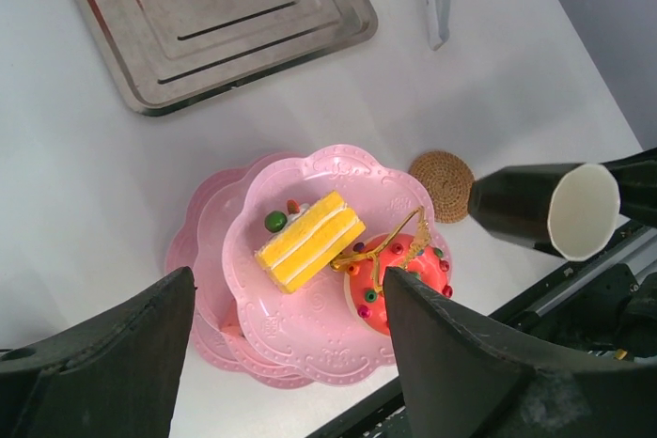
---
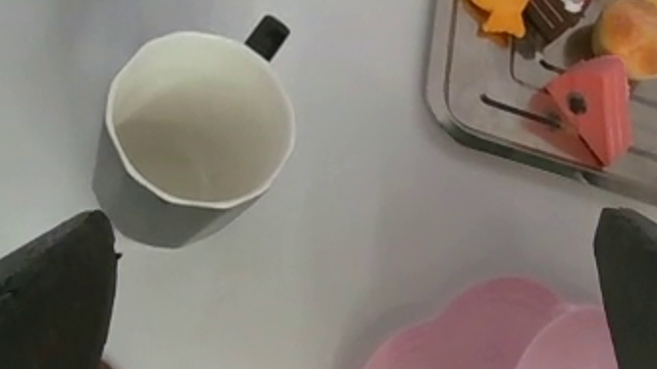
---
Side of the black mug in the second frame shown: left.
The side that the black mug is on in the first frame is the right.
